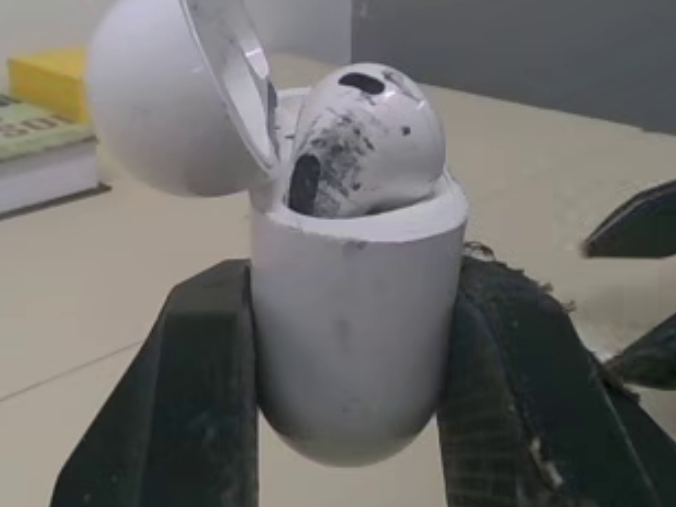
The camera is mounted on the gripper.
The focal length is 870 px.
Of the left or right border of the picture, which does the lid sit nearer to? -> left
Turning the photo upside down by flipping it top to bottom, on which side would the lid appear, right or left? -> left
